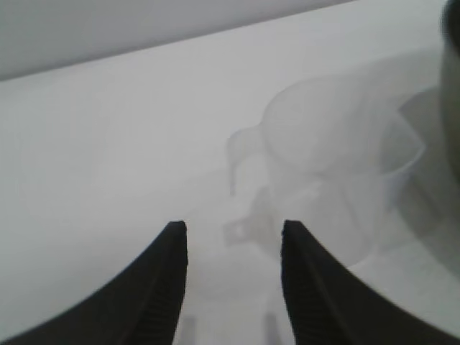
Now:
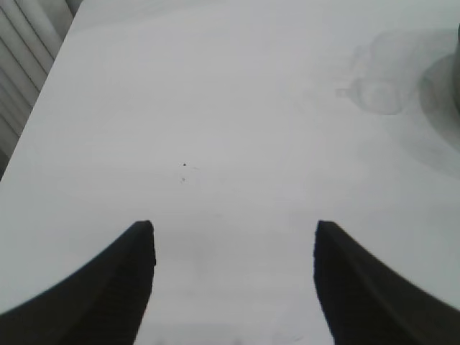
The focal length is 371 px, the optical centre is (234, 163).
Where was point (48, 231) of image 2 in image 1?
out of view
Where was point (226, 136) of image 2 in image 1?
out of view
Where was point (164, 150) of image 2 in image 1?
out of view
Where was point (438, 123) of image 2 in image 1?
[448, 260]
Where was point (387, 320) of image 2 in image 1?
on the gripper
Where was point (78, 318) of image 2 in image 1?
on the gripper
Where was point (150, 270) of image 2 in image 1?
on the gripper
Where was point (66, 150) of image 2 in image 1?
out of view
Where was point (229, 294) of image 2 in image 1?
out of view
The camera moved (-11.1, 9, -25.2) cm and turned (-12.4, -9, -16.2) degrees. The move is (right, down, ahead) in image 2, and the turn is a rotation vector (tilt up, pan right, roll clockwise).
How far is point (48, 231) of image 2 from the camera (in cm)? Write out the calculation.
Same point in image 1: out of view, so can't triangulate
Estimated depth ≈ 36.9 cm
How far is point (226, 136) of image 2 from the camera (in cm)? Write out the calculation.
Same point in image 1: out of view, so can't triangulate
Estimated depth ≈ 43.4 cm
